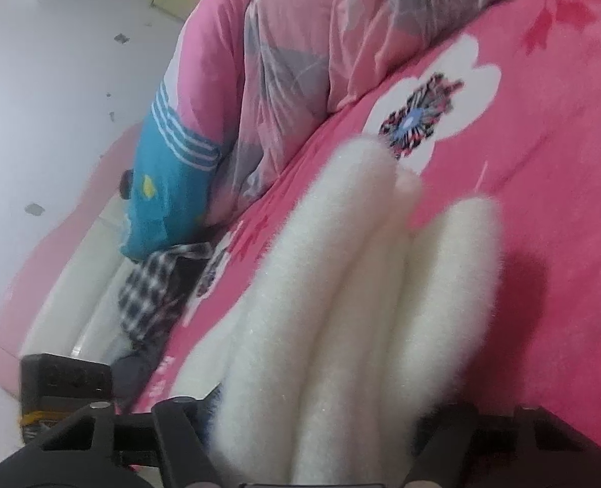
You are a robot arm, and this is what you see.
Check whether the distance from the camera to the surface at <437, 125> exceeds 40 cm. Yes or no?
no
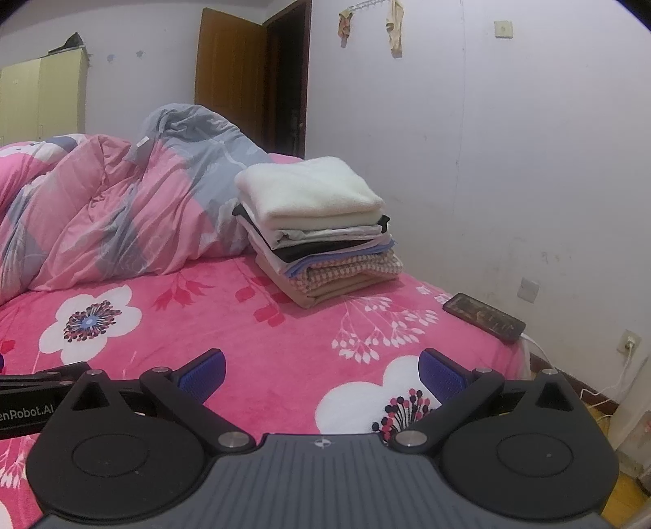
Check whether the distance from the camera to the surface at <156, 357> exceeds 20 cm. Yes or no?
yes
